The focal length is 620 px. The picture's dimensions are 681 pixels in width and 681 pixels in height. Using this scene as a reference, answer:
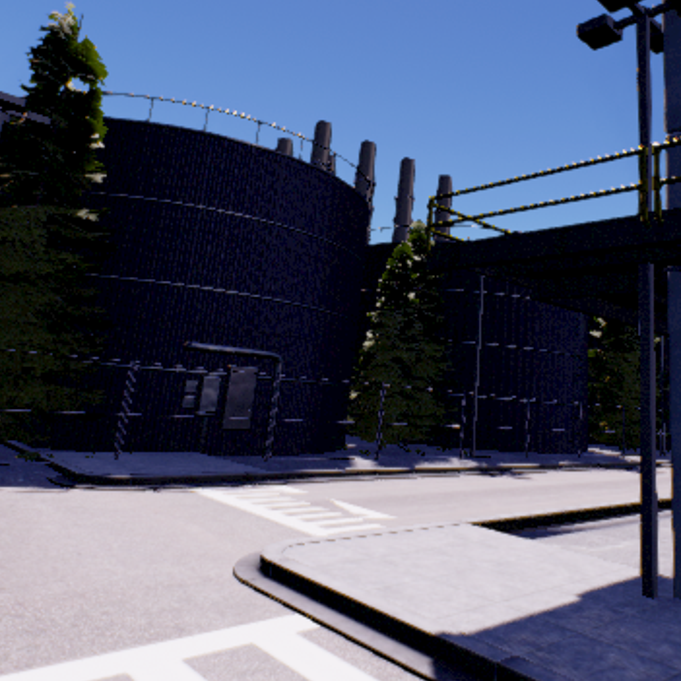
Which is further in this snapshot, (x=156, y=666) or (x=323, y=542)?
(x=323, y=542)

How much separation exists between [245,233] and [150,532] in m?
14.5

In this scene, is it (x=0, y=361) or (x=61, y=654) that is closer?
(x=61, y=654)

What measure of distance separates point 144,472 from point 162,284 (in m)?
8.04

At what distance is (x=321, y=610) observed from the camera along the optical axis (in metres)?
8.85

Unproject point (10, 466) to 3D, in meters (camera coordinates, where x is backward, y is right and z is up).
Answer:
(-19.11, -8.80, -3.17)

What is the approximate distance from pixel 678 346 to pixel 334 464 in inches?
672

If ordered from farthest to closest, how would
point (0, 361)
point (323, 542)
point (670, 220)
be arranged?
1. point (0, 361)
2. point (323, 542)
3. point (670, 220)

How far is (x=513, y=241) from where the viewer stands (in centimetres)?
894

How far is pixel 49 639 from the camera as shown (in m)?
7.82

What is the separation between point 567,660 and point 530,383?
3174cm

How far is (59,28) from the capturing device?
21033 mm

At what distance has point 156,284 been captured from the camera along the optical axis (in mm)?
24067

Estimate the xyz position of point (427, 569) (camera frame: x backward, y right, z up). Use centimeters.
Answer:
(-1025, 144, -344)

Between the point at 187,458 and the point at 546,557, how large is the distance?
541 inches

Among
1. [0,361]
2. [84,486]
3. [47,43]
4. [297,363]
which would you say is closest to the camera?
[84,486]

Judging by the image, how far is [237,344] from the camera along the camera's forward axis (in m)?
25.1

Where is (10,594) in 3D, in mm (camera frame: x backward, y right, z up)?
(-9194, -4090, -3090)

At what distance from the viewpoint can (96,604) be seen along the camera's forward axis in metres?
8.96

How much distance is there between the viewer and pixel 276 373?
83.9 ft

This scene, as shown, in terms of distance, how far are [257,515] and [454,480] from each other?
10.3m

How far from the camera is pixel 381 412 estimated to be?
89.2ft

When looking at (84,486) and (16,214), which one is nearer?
(84,486)
